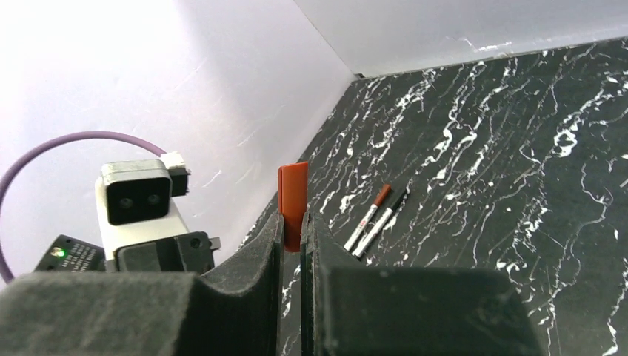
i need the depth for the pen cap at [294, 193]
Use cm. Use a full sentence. The photo places the pen cap at [294, 193] at a depth of 14.3 centimeters.
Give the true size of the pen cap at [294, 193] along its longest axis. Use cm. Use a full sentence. The maximum extent of the pen cap at [294, 193] is roughly 4.0 centimeters.
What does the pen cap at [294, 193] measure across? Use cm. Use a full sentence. Measured across, the pen cap at [294, 193] comes to 1.2 centimeters.
